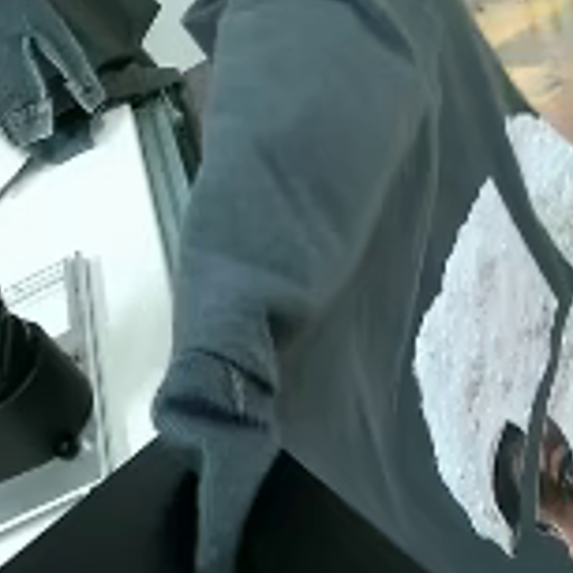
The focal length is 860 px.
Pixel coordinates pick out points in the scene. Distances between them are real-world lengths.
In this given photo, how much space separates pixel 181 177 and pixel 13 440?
0.373 m

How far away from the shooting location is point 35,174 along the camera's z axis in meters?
1.050

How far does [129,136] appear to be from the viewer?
1015 millimetres

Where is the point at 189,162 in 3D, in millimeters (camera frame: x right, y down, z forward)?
(-106, -134, 933)

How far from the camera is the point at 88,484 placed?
2.090 ft

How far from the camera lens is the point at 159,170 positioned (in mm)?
946

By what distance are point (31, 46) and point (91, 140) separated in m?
0.134

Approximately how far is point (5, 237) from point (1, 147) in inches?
4.71

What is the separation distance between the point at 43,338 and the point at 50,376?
31 millimetres

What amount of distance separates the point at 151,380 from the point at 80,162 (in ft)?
1.353

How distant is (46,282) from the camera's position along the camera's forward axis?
33.61 inches

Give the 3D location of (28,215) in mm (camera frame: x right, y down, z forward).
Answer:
(-301, -84, 986)

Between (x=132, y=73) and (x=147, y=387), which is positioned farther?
(x=132, y=73)

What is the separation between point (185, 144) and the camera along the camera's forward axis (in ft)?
3.172

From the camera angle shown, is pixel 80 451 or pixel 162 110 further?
pixel 162 110

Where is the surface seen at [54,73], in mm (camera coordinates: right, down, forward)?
(-269, -248, 992)

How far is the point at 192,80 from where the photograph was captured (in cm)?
106.9

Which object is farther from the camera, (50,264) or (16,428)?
(50,264)

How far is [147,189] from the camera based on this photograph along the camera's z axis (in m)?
0.919

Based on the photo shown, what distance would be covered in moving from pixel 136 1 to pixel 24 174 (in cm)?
26.5

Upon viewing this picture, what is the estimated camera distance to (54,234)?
3.050 ft
